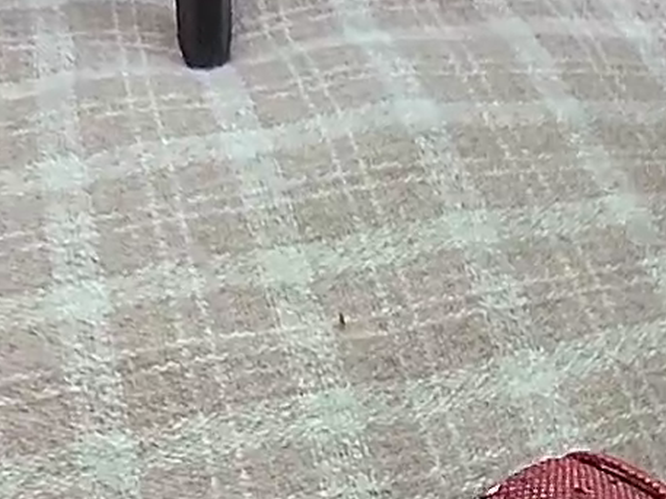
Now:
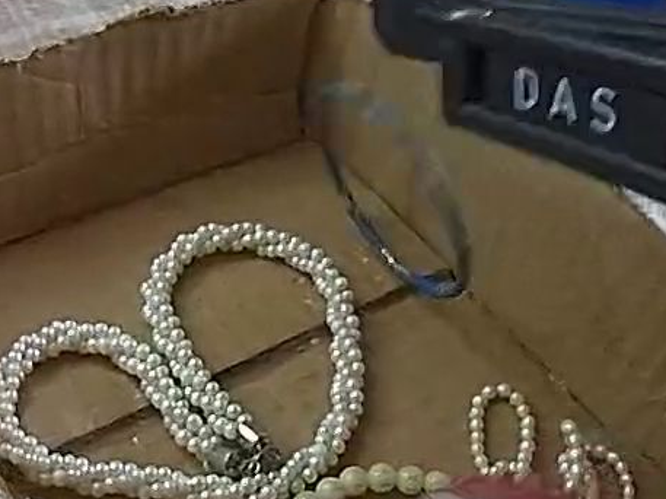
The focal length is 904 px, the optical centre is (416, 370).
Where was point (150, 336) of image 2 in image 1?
out of view
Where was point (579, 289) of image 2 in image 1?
out of view
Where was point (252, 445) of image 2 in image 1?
out of view
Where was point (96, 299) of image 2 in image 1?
out of view
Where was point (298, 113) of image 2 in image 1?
out of view
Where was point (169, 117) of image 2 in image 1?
out of view
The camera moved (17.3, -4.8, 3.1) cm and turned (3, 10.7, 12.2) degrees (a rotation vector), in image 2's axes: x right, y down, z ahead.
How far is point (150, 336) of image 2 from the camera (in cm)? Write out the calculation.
In image 1: out of view, so can't triangulate
Depth by eye ≈ 25.0 cm
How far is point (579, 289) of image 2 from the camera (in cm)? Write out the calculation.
In image 1: out of view, so can't triangulate
Depth by eye ≈ 26.3 cm
